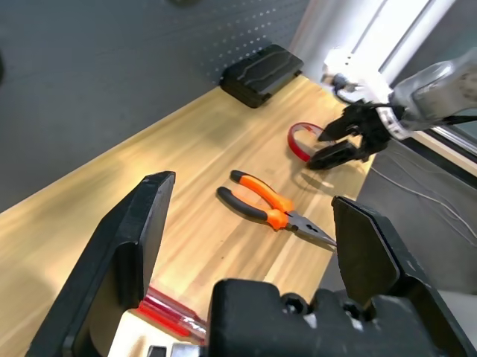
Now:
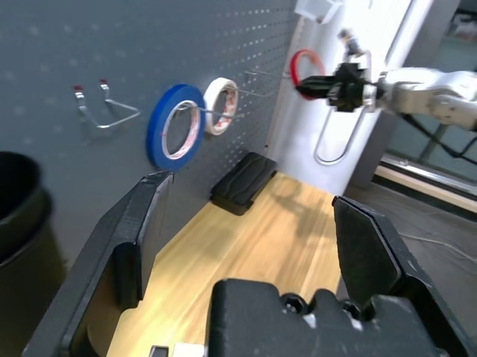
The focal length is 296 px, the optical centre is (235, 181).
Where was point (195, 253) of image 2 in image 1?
[196, 135]
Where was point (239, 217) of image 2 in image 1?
[252, 109]
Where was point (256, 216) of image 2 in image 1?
[272, 112]
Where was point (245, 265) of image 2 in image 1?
[254, 158]
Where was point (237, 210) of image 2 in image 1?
[251, 101]
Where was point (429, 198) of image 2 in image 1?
[436, 158]
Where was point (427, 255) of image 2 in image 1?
[421, 210]
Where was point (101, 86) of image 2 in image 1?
out of view
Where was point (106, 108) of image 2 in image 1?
out of view
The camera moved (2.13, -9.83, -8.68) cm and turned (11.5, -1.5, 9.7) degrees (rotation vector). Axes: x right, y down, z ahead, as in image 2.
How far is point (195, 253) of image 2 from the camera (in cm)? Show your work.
Match in image 1: (196, 135)
Lens distortion: small
With the camera's turn undone = (196, 135) rotated by (-11.5, 1.5, -9.7) degrees = (202, 201)
Disparity in y = 201 - 253 = -52 px
Pixels from centre = 201 - 181 = 20 px
Depth = (focal length × move down - pixels from centre × move ahead) / disparity = (296 × (-9.83) - 20 × (-8.68)) / (-52) = (-2909.68 - (-173.6)) / (-52) = -2736.08 / (-52) = 52.6 cm
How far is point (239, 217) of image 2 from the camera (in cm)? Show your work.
Match in image 1: (252, 109)
Lens distortion: small
With the camera's turn undone = (252, 109) rotated by (-11.5, 1.5, -9.7) degrees = (252, 167)
Disparity in y = 167 - 217 = -50 px
Pixels from centre = 167 - 181 = -14 px
Depth = (focal length × move down - pixels from centre × move ahead) / disparity = (296 × (-9.83) - (-14) × (-8.68)) / (-50) = (-2909.68 - 121.52) / (-50) = -3031.2 / (-50) = 60.6 cm
